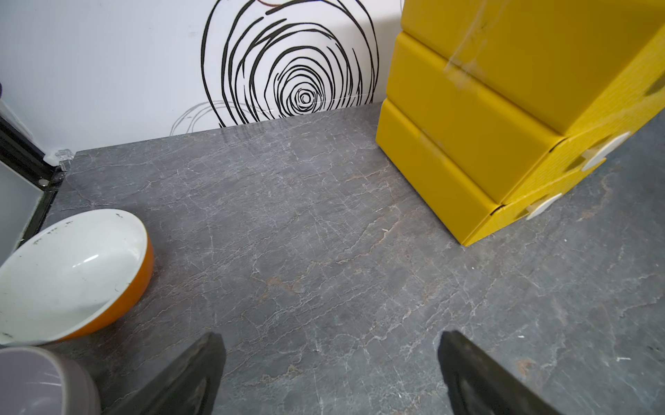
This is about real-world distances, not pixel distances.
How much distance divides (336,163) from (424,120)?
140mm

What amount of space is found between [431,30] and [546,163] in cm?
15.5

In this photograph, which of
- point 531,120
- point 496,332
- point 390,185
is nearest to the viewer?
point 531,120

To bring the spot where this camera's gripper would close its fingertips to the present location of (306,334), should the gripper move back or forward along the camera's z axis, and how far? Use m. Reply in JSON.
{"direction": "forward", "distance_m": 0.133}

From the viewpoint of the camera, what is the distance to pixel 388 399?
0.659 ft

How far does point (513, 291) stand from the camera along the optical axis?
0.840 feet

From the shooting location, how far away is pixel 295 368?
212mm

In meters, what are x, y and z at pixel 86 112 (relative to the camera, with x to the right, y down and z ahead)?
(-0.373, -0.140, 0.356)

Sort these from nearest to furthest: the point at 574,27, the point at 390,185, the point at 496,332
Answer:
the point at 574,27 → the point at 496,332 → the point at 390,185

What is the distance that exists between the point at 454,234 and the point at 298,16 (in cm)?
37.5

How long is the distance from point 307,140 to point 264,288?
0.787 feet

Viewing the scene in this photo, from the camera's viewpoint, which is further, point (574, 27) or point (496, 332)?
point (496, 332)

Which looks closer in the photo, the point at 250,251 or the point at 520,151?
the point at 520,151

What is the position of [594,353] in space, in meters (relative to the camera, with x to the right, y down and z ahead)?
(0.257, 0.131, 0.224)

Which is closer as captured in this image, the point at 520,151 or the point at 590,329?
the point at 520,151

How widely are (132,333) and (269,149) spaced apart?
27.2 centimetres

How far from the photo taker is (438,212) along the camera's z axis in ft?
0.971

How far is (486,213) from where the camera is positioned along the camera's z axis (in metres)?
0.232

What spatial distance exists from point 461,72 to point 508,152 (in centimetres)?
8.0

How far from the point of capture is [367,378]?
0.685 ft

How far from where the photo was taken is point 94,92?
34.2 cm

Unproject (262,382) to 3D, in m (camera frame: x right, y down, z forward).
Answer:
(-0.060, 0.144, 0.205)

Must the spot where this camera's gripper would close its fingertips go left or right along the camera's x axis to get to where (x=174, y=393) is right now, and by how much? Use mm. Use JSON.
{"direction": "left", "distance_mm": 45}

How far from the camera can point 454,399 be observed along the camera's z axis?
3.42 inches

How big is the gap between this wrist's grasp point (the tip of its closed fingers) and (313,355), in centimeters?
14.6

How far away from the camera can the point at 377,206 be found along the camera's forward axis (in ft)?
1.041

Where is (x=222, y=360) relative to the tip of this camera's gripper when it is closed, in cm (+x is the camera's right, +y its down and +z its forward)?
(-4.5, 0.9, 0.2)
